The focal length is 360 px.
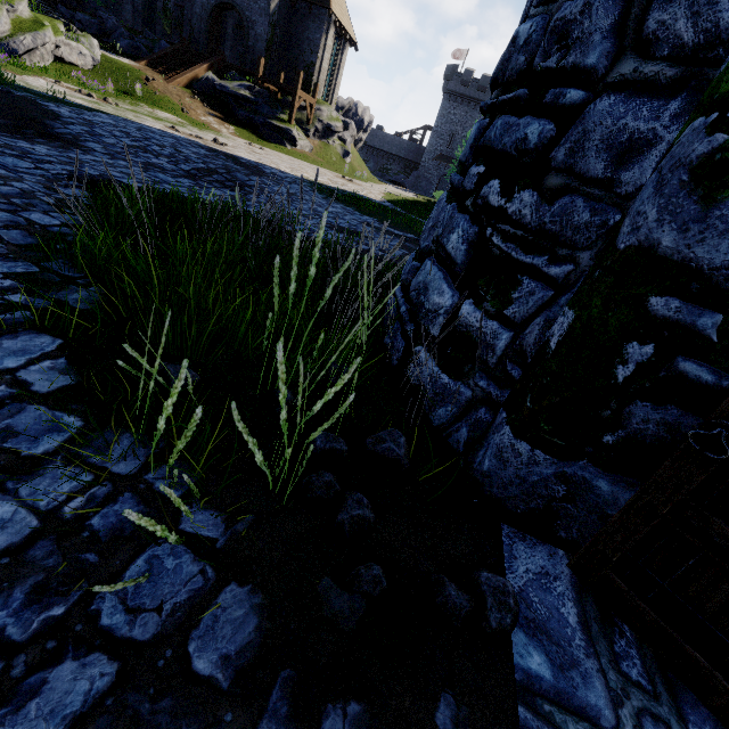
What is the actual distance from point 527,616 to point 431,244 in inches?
118

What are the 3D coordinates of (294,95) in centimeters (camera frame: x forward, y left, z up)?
(2528, 486, 1868)

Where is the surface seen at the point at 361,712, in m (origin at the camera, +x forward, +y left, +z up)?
(1.23, 0.01, -1.18)

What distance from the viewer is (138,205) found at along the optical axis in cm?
414

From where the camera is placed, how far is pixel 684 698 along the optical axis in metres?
1.63

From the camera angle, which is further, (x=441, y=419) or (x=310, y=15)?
(x=310, y=15)

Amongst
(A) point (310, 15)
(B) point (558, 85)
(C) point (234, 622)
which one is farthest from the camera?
(A) point (310, 15)

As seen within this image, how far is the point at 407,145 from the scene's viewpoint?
60.5 meters

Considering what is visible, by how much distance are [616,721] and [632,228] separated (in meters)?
2.06

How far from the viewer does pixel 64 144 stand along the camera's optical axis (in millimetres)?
7008

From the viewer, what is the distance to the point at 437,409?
2.87 meters

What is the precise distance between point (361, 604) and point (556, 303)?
1.93m

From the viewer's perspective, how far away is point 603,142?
7.00 feet

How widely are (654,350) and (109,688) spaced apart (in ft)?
7.76

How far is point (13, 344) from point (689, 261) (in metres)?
3.51

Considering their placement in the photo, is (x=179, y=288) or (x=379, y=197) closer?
(x=179, y=288)

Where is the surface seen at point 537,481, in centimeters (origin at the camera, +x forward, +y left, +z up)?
(203, -96, -65)

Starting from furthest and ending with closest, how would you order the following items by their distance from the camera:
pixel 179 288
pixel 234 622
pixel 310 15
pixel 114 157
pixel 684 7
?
pixel 310 15 → pixel 114 157 → pixel 179 288 → pixel 684 7 → pixel 234 622

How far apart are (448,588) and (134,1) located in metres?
47.3

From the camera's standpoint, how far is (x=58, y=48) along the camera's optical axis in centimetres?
1828

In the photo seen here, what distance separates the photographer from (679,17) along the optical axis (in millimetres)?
1902

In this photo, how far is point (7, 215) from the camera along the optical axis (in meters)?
3.46

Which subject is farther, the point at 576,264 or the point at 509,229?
the point at 509,229
